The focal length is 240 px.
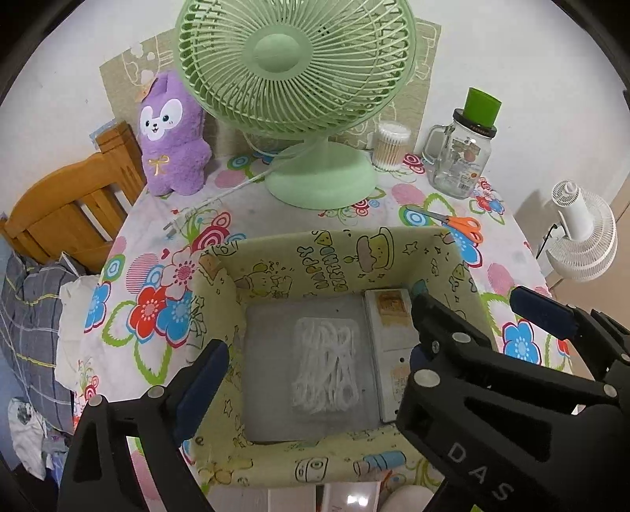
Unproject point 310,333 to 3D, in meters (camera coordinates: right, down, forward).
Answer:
(-0.006, 0.051, 0.210)

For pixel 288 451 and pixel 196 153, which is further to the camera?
pixel 196 153

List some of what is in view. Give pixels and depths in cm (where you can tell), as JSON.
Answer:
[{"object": "purple plush", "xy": [173, 134], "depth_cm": 26.6}, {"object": "yellow-green fabric box", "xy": [335, 240], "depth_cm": 17.3}, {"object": "green fan", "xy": [295, 67], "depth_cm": 13.3}, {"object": "flat white rectangular pack", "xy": [394, 343], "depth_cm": 19.6}, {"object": "wooden chair", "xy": [71, 205]}, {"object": "swab tub", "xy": [390, 146], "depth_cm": 33.7}]

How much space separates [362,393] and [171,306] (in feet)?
0.738

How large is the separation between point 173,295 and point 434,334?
27.3 cm

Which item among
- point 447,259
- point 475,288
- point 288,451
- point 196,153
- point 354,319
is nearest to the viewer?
point 288,451

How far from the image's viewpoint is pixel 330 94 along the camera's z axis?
15.7 cm

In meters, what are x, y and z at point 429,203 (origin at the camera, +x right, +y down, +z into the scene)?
(0.172, -0.112, 0.335)

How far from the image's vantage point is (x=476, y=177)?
299 millimetres

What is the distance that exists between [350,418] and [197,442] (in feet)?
0.412

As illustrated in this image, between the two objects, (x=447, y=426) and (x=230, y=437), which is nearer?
(x=447, y=426)

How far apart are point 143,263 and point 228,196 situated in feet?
0.535

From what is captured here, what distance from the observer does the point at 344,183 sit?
0.325 meters

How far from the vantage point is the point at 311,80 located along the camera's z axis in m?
0.146

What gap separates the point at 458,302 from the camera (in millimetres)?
160

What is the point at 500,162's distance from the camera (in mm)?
420

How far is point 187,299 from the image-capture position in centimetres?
24.9

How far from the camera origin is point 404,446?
3.95 inches
